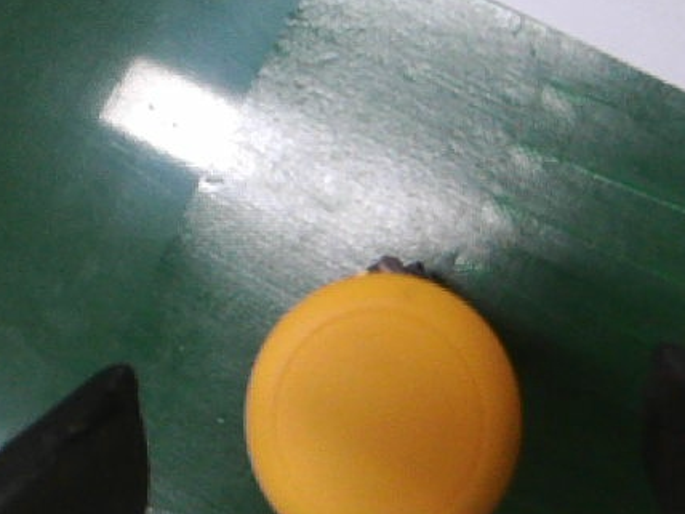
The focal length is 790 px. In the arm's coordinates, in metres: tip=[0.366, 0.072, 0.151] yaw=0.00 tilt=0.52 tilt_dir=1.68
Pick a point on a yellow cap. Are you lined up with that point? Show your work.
Yellow cap: at (384, 420)
Going straight down, the gripper lands at: (405, 419)
Offset right in the image ~ -0.002 m
Offset up in the image ~ 0.001 m
Image right, in the arm's axes = (cos(yaw), sin(yaw)) = (cos(0.00), sin(0.00)) = (1.000, 0.000)
Image up, in the arm's axes = (-sin(yaw), cos(yaw)) = (0.000, 1.000)
Move = offset right * image right + offset up * image up = -0.002 * (1.000, 0.000) + 0.001 * (0.000, 1.000) = (-0.002, 0.001) m
Target = tip + move = (0.366, 0.072) + (-0.002, 0.001) = (0.364, 0.073) m
Length of the move = sqrt((-0.002)**2 + 0.001**2) = 0.002 m
Lined up (within 0.02 m)? 0.002 < 0.02, so yes
